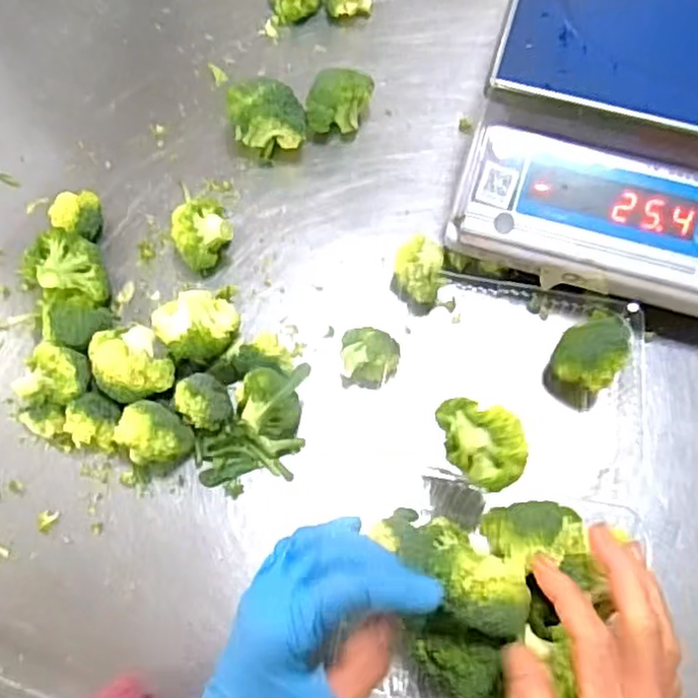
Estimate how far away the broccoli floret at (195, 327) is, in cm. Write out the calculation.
Opposite edges: (151, 324), (240, 324)
True size ≈ 6.5 cm
Size in pixels = 240 - 151 = 89 px
Focal length ≈ 720 px
Distance from the camera = focal length · true size / size in pixels = 720 · 6.5 / 89 = 52.6 cm
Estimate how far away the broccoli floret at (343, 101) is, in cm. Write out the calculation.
Opposite edges: (305, 100), (371, 100)
True size ≈ 5.5 cm
Size in pixels = 371 - 305 = 66 px
Distance from the camera = focal length · true size / size in pixels = 720 · 5.5 / 66 = 60.0 cm
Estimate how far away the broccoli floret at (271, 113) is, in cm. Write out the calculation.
Opposite edges: (266, 77), (266, 159)
True size ≈ 6.9 cm
Size in pixels = 159 - 77 = 82 px
Distance from the camera = focal length · true size / size in pixels = 720 · 6.9 / 82 = 60.6 cm
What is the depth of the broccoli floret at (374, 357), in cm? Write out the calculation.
Opposite edges: (370, 327), (370, 389)
True size ≈ 4.5 cm
Size in pixels = 389 - 327 = 62 px
Distance from the camera = focal length · true size / size in pixels = 720 · 4.5 / 62 = 52.3 cm
